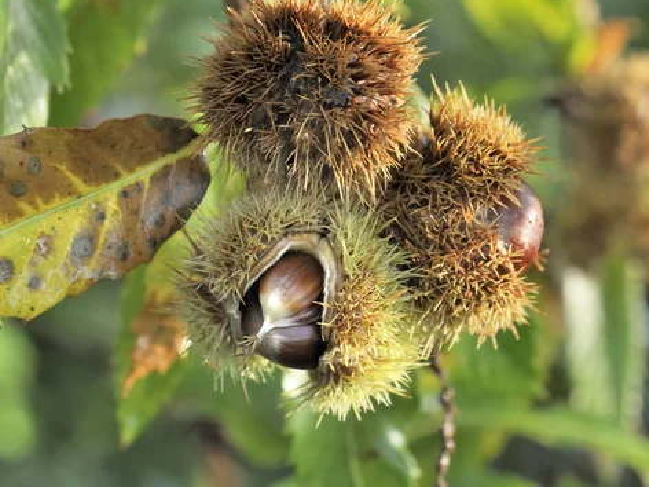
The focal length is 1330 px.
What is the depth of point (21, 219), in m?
0.33
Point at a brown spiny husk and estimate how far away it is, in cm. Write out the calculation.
Pixel: (459, 223)
Edge pixels: (459, 333), (462, 88)
Size in pixels = sqrt((462 - 459)^2 + (333 - 88)^2) = 245 px
Actual size ≈ 6.2 cm
Depth = focal length * actual size / size in pixels = 1330 * 6.2 / 245 = 33.7 cm
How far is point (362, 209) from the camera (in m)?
0.34
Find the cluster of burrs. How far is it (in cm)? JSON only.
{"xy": [352, 204], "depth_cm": 34.1}
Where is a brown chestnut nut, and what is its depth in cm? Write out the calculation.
Pixel: (288, 311)
Edge pixels: (283, 365), (292, 252)
Size in pixels = sqrt((292 - 283)^2 + (365 - 252)^2) = 113 px
Actual size ≈ 2.8 cm
Depth = focal length * actual size / size in pixels = 1330 * 2.8 / 113 = 33.0 cm
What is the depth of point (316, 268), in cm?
33.3
